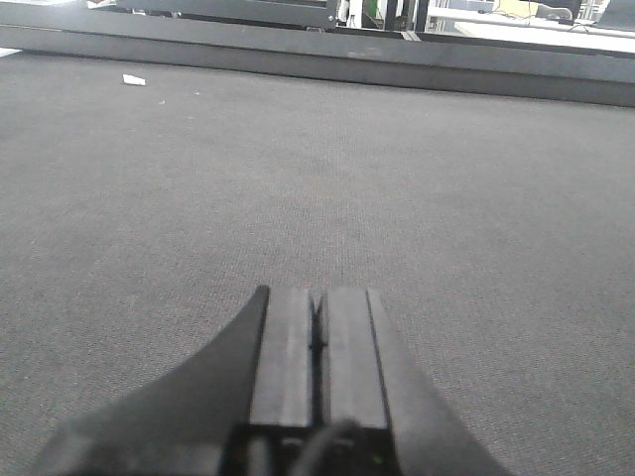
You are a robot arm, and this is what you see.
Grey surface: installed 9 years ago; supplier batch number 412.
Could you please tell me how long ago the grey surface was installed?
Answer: The grey surface was installed 9 years ago.
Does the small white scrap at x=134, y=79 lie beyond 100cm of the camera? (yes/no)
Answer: no
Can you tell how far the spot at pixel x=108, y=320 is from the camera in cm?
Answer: 29.4
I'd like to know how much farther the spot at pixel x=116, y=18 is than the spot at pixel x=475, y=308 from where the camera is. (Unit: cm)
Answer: 53.3
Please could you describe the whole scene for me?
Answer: A wide, mostly bare grey speckled surface fills most of the view, with a raised grey ledge along its far edge. A few partly visible items, including something yellow, appear beyond the ledge at the top. Dark gripper fingers reach in from the bottom centre.
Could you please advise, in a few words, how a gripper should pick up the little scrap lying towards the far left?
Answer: Pinch it gently by its edges.
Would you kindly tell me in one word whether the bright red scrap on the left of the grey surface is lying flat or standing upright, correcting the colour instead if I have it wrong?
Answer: White
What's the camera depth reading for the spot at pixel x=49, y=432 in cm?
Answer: 23.2
